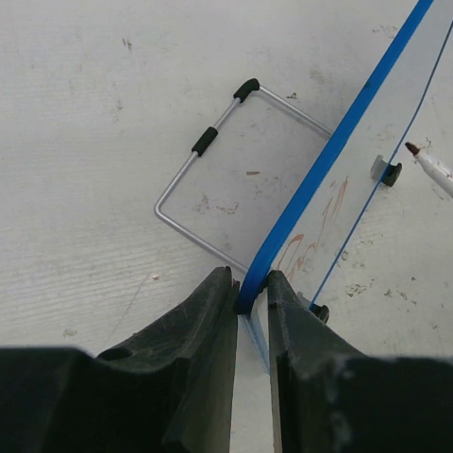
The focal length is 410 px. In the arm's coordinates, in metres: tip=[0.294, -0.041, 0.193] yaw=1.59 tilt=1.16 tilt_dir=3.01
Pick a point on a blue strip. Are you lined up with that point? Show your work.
Blue strip: at (281, 230)
Where the gripper would land if lowered vertically: (181, 307)
Gap right in the image ≈ 0.004 m
Gap up in the image ≈ 0.013 m
Image right, in the arm's axes = (cos(yaw), sin(yaw)) = (cos(1.59), sin(1.59)) = (-0.019, 1.000)
Image up, in the arm's axes = (-sin(yaw), cos(yaw)) = (-1.000, -0.019)
Move = gap right × image right + gap up × image up = 0.004 × (-0.019, 1.000) + 0.013 × (-1.000, -0.019) = (-0.013, 0.004) m
Target = tip + move = (0.294, -0.041) + (-0.013, 0.004) = (0.281, -0.037) m
Length of the move = √((-0.013)² + 0.004²) = 0.014 m
Lined up (within 0.02 m)? 0.014 < 0.02, so yes
